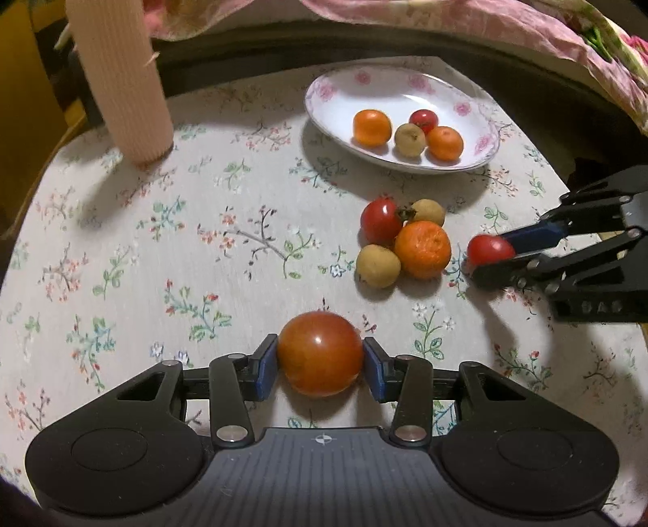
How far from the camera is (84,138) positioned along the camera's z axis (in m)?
0.251

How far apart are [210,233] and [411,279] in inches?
5.42

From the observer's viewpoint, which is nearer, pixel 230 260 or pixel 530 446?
pixel 530 446

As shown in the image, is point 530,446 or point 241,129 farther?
point 241,129

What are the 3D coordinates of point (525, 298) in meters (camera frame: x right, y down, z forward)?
(0.146, 0.018, 0.183)

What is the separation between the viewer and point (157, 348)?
157 millimetres

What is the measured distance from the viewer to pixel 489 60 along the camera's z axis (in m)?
0.292

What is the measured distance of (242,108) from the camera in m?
0.274

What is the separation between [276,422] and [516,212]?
0.245 metres

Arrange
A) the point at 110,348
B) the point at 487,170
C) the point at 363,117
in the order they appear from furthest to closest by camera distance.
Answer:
the point at 487,170, the point at 363,117, the point at 110,348

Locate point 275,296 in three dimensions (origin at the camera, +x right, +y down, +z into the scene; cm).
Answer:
(-2.9, 1.4, 17.8)

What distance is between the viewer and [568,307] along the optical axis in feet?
0.343

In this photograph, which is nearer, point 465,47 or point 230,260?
point 230,260

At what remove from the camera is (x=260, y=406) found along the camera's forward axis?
0.147 m

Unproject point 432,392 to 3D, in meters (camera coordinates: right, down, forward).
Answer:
(0.031, 0.034, 0.079)

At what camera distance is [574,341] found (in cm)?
16.6

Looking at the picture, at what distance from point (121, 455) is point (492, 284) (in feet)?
0.628

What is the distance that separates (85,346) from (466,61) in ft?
1.599

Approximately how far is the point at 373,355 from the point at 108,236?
0.692 feet

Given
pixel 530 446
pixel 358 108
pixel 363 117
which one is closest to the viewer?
pixel 530 446

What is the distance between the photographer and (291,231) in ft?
0.659

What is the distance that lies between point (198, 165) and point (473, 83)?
33.9 cm

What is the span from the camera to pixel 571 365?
15.8cm
